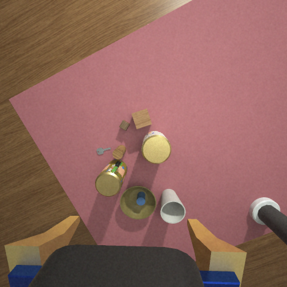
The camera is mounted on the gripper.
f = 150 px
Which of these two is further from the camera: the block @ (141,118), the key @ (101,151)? key
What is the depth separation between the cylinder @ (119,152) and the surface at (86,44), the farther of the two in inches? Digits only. 25
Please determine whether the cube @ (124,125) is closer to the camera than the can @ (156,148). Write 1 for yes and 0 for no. 0
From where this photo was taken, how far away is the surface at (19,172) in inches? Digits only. 48
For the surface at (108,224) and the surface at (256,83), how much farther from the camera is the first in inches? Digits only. 4
